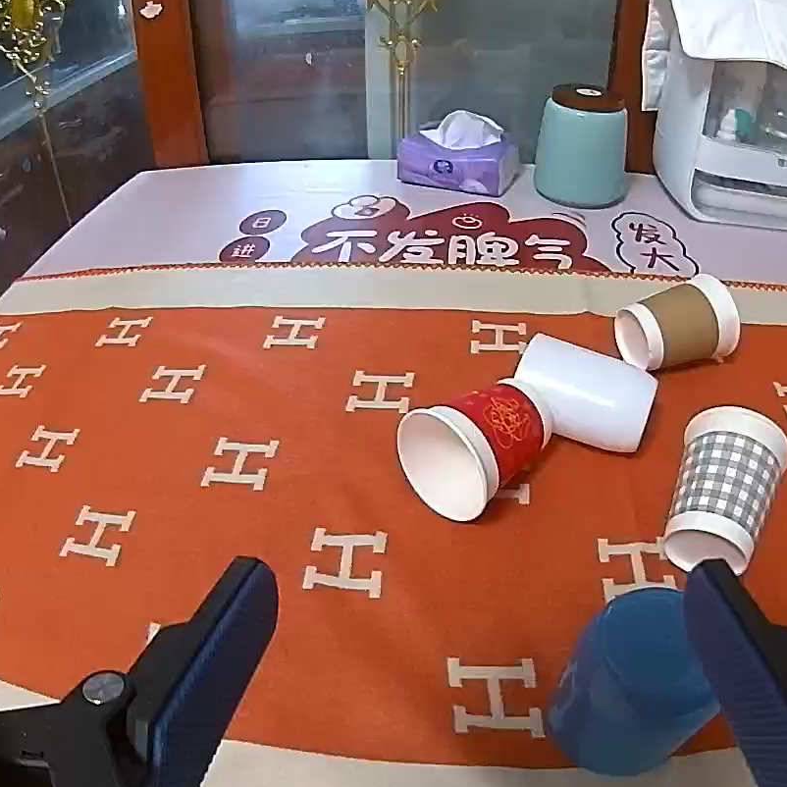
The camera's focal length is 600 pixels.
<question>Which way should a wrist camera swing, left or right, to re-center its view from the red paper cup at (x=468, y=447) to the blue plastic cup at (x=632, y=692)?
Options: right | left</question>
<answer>right</answer>
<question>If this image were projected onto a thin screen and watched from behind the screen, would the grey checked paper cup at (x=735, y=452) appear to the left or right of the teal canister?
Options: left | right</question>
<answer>left</answer>
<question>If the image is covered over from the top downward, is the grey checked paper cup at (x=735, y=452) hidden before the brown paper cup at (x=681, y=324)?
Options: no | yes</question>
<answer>no</answer>
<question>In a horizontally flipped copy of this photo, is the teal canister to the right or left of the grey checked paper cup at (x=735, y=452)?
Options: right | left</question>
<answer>right</answer>
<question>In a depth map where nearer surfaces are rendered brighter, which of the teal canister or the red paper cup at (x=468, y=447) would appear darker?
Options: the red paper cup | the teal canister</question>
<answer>the teal canister</answer>
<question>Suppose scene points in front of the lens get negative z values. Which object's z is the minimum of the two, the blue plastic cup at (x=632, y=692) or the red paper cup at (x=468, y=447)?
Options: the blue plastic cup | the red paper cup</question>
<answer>the red paper cup</answer>
